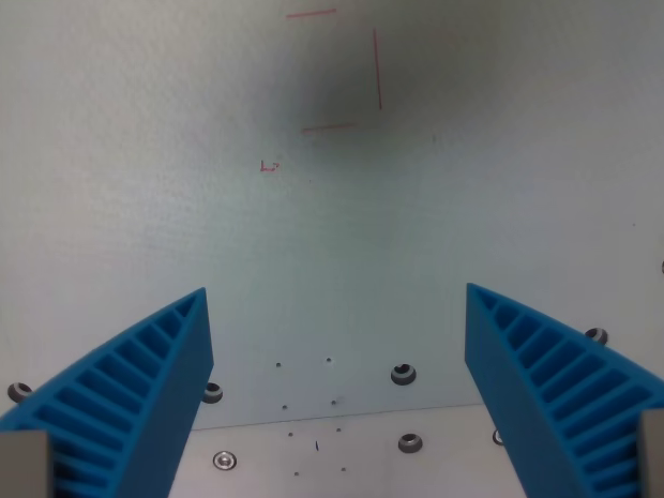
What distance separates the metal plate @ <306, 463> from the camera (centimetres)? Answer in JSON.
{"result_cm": 50.2}
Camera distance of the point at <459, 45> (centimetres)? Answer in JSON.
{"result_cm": 38.1}
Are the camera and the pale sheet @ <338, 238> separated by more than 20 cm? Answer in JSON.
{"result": true}
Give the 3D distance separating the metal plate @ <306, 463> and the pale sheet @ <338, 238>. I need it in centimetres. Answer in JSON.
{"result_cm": 18.9}
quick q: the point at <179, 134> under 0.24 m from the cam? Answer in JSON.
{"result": false}
